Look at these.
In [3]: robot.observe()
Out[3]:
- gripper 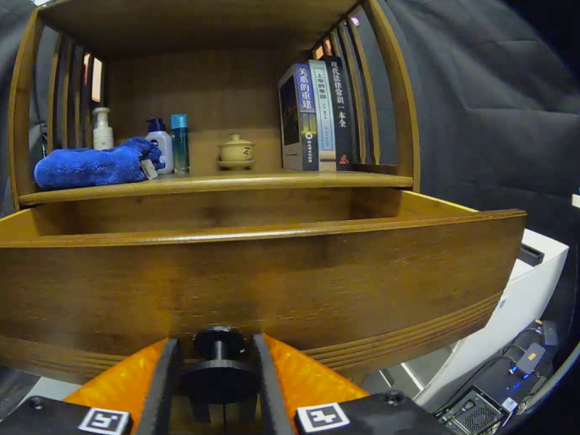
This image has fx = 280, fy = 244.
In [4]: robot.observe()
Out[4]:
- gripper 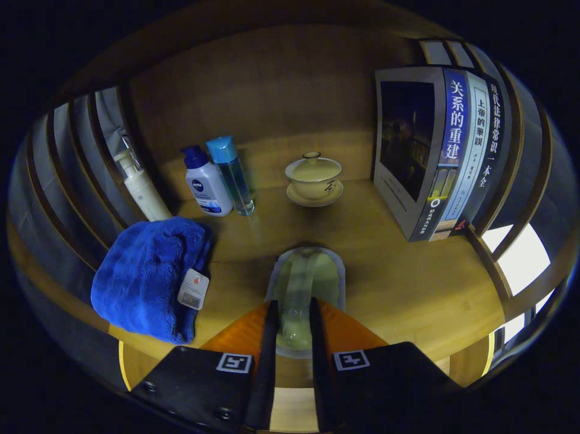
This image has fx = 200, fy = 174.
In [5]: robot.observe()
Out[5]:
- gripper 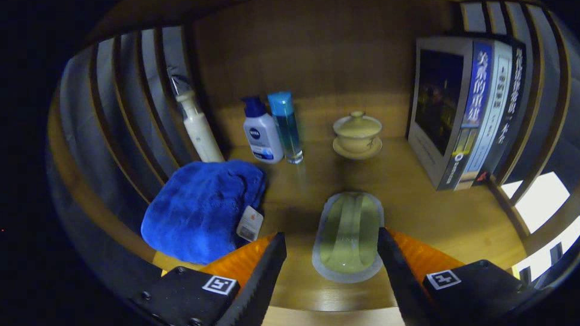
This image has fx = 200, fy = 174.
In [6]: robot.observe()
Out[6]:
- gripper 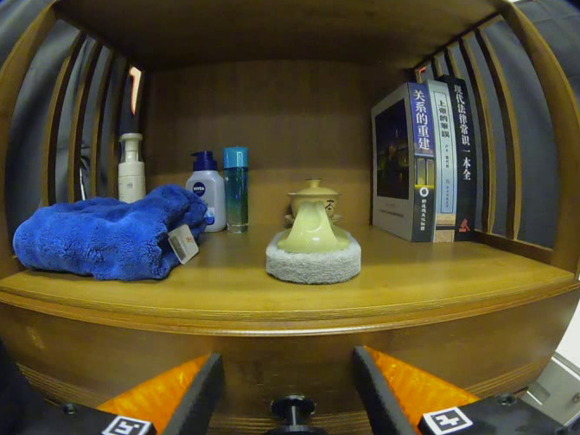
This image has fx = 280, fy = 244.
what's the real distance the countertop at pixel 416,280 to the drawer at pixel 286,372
12.4 cm
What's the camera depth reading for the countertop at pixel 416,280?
19.5 cm
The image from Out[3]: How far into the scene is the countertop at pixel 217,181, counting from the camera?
30.3 cm
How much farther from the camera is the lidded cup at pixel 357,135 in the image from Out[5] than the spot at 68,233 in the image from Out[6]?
11.3 cm
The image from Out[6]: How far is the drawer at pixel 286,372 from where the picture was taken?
13.5 cm
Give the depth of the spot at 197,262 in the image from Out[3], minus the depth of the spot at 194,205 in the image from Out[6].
-19.2 cm
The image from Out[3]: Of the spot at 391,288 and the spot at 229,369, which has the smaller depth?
the spot at 229,369
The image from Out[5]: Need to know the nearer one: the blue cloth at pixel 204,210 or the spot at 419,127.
the blue cloth at pixel 204,210
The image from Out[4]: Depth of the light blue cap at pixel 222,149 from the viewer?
23.0 cm
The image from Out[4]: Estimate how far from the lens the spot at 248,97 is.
24.9 cm
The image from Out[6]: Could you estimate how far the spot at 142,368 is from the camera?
13.3 cm
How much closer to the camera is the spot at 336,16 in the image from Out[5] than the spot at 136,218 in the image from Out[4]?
3.9 cm
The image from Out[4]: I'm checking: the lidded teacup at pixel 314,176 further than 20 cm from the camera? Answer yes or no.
yes
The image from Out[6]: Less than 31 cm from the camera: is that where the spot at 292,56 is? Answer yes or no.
no
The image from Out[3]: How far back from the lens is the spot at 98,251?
10.6 cm
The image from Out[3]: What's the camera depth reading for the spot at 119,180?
30.7 cm
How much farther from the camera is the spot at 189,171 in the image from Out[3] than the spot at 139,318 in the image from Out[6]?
48.0 cm
